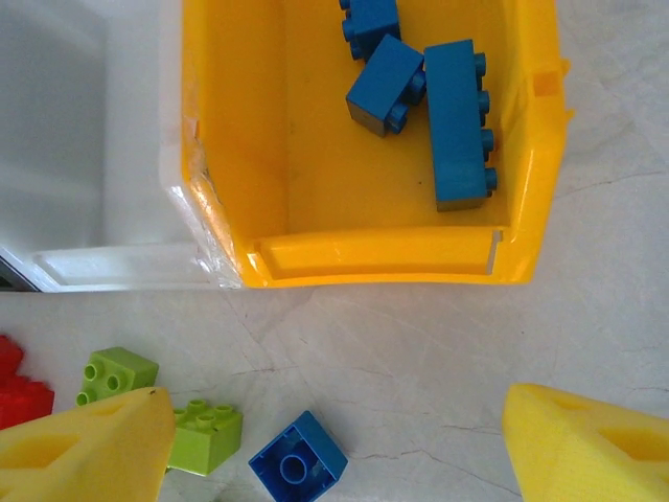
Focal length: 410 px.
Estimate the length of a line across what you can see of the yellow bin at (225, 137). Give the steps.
True size ≈ 12.0 cm
Edges: (183, 143), (563, 143)
Size in the image = 563 - 183 = 380 px
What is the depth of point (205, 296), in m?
0.228
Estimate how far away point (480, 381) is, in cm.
18.7
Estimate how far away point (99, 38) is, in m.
0.249
